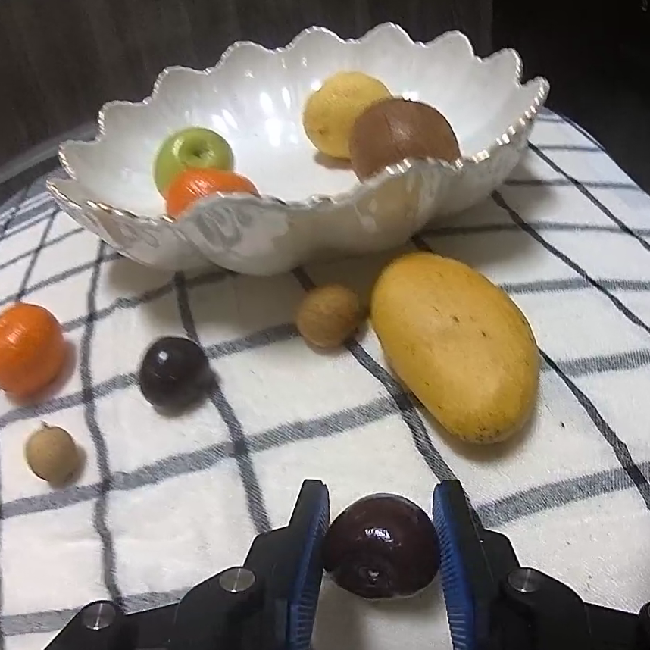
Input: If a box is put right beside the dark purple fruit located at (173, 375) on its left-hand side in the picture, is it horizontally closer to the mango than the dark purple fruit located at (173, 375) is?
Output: no
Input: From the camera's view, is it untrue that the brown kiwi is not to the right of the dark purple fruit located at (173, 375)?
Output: yes
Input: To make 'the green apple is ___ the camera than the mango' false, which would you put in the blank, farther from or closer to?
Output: closer to
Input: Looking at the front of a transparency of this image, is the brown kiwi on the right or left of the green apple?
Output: right
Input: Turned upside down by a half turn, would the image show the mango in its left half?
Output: yes
